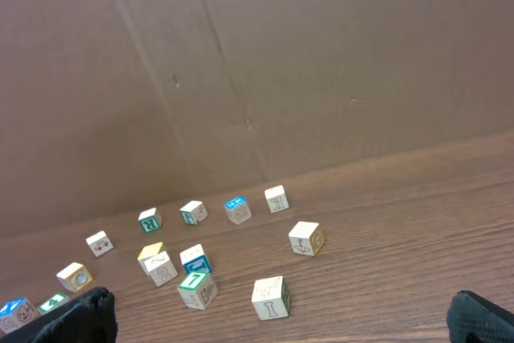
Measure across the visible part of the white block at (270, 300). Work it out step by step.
Actual span: about 4.0 cm
Opposite edges: (267, 278), (274, 318)
Span in pixels = sqrt((274 - 267)^2 + (318 - 278)^2) = 41 px
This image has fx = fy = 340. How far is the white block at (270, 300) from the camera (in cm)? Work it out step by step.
Distance = focal length * actual span / span in pixels = 340 * 4.0 / 41 = 33.2 cm
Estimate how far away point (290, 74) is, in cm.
57.2
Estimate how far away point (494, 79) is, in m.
0.54
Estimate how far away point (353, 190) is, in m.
0.53
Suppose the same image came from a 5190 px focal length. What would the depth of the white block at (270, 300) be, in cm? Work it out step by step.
Distance = focal length * actual span / span in pixels = 5190 * 4.0 / 41 = 506.3 cm
